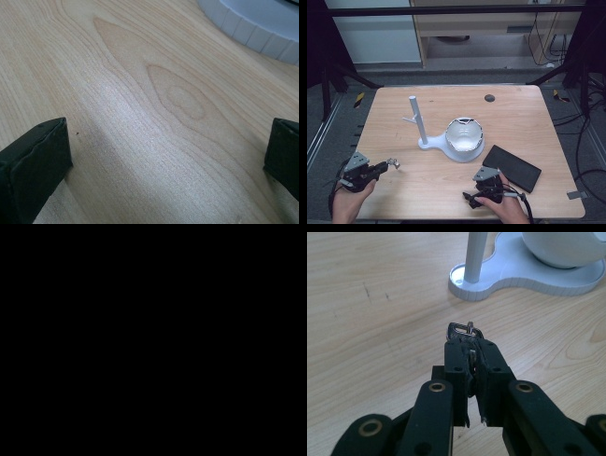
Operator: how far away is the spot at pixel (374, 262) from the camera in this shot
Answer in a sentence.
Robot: Measured from the camera, the spot at pixel (374, 262) is 28.4 cm away.
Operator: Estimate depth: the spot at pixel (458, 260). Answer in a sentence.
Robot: From where the picture was taken, the spot at pixel (458, 260) is about 30.4 cm away.
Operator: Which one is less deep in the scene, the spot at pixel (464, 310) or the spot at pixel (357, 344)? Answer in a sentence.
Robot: The nearer to the camera, of the spot at pixel (464, 310) and the spot at pixel (357, 344), is the spot at pixel (357, 344).
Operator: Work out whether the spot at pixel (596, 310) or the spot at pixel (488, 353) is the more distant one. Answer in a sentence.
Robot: In terms of distance to the camera, between the spot at pixel (596, 310) and the spot at pixel (488, 353) the larger belongs to the spot at pixel (596, 310).
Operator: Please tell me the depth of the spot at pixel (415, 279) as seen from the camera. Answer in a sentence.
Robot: The spot at pixel (415, 279) is at a depth of 27.1 cm.
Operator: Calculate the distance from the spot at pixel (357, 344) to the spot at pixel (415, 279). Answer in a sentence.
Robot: As the crow flies, the spot at pixel (357, 344) to the spot at pixel (415, 279) is 11.7 cm.
